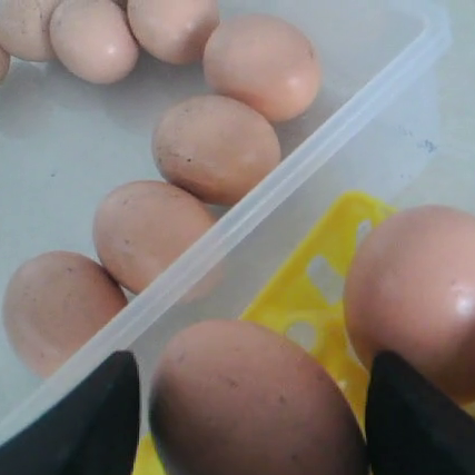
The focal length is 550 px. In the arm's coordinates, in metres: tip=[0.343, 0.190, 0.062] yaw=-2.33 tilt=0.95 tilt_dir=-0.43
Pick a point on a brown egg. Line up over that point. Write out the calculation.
Brown egg: pixel (255, 428)
Spot straight below the gripper: (256, 389)
Offset right in the picture ≈ 0.007 m
Offset up in the picture ≈ -0.012 m
Picture right, in the arm's axes = (cos(yaw), sin(yaw)) = (cos(-2.33), sin(-2.33)) = (-0.688, -0.725)
Picture up, in the arm's axes = (-sin(yaw), cos(yaw)) = (0.725, -0.688)
Move = offset right × picture right + offset up × picture up = 0.007 × (-0.688, -0.725) + (-0.012) × (0.725, -0.688) = (-0.014, 0.003) m
New position = tip + move = (0.343, 0.190) + (-0.014, 0.003) = (0.329, 0.193) m
Distance to move = √((-0.014)² + 0.003²) = 0.014 m
Lined up before the move (within 0.02 m)? 0.014 < 0.02, so yes
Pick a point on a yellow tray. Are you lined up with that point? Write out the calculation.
Yellow tray: pixel (316, 278)
Spot straight below the gripper: (256, 389)
Offset right in the picture ≈ 0.003 m
Offset up in the picture ≈ 0.045 m
Picture right, in the arm's axes = (cos(yaw), sin(yaw)) = (cos(-2.33), sin(-2.33)) = (-0.688, -0.725)
Picture up, in the arm's axes = (-sin(yaw), cos(yaw)) = (0.725, -0.688)
Move = offset right × picture right + offset up × picture up = 0.003 × (-0.688, -0.725) + 0.045 × (0.725, -0.688) = (0.031, -0.033) m
New position = tip + move = (0.343, 0.190) + (0.031, -0.033) = (0.374, 0.157) m
Distance to move = √(0.031² + (-0.033)²) = 0.045 m
Lined up (within 0.02 m)? 0.045 ≥ 0.02, so no
